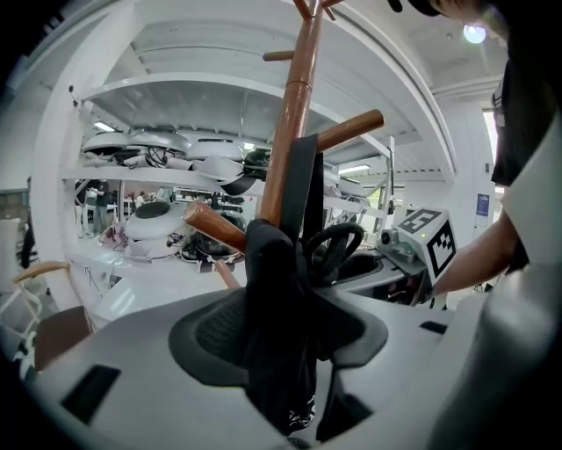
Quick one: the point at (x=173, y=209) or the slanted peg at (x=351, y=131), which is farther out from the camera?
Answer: The farther one is the point at (x=173, y=209).
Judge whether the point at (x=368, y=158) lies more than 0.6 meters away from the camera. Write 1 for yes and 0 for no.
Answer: 1
